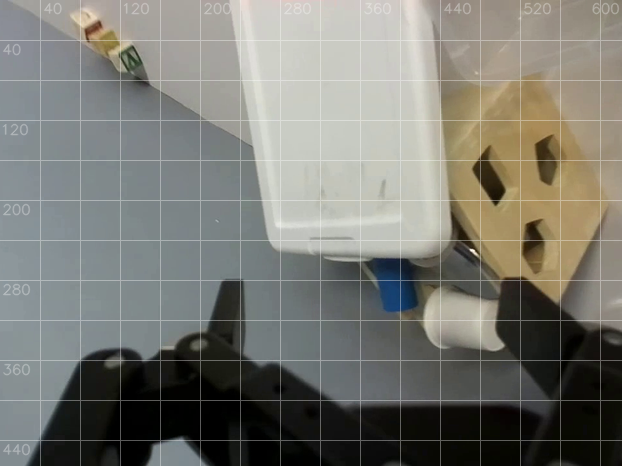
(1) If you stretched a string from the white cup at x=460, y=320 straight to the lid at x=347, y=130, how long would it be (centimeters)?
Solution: roughly 15.9 centimetres
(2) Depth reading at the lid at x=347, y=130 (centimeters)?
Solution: Approximately 31.5 centimetres.
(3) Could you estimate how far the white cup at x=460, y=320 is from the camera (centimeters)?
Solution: I'd say 34.9 centimetres.
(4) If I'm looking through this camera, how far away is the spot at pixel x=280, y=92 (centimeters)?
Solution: Roughly 37.0 centimetres from the viewpoint.
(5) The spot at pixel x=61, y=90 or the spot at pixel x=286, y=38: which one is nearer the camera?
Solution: Closer: the spot at pixel x=286, y=38
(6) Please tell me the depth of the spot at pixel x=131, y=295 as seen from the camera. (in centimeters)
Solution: 59.4 centimetres from the camera.
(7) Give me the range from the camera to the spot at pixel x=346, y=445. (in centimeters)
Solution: That's 7.4 centimetres.
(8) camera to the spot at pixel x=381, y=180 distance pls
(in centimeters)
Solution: Roughly 29.6 centimetres from the viewpoint.
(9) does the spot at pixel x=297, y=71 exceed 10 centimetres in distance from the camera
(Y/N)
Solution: Y.
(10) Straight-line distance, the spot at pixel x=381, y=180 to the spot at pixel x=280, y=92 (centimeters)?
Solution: That's roughly 12.6 centimetres.
